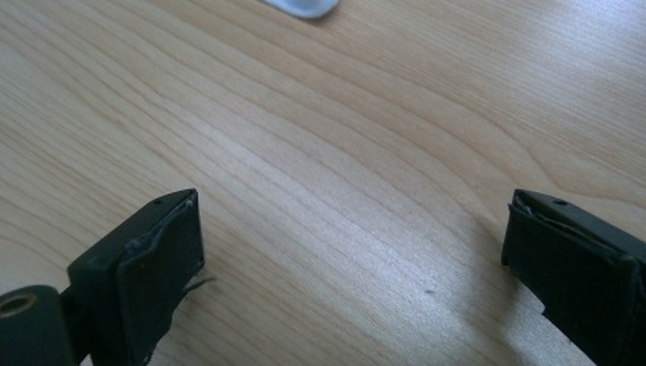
For the spot at pixel (224, 51) versus the spot at pixel (299, 150), the deeper object is the spot at pixel (224, 51).
Of the two, the spot at pixel (415, 194) and the spot at pixel (78, 83), the one nearest the camera is the spot at pixel (415, 194).
In this image, the depth of the spot at pixel (203, 209) is roughly 10.9 centimetres.
